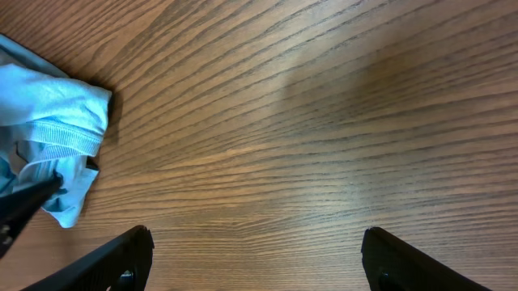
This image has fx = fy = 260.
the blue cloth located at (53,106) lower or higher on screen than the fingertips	Higher.
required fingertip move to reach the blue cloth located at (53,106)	17.6 cm to the left, 0.8 cm up, 14.4 cm forward.
